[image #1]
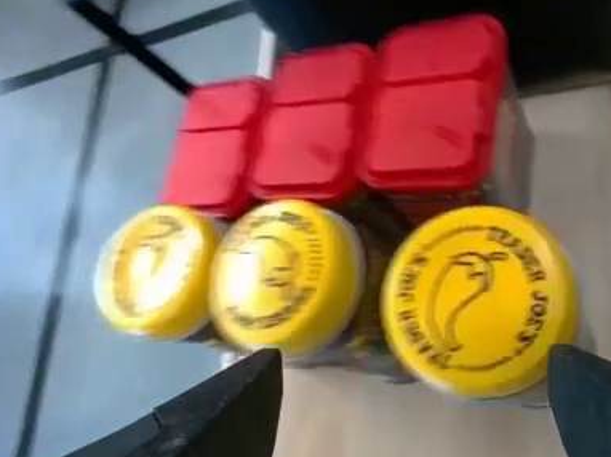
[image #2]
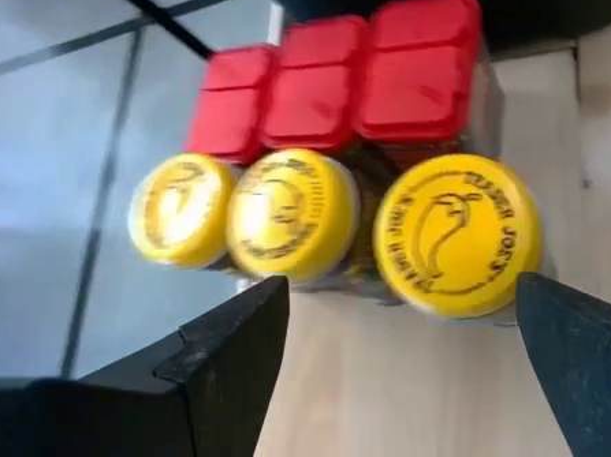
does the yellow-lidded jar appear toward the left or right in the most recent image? right
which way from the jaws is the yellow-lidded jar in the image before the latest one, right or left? right
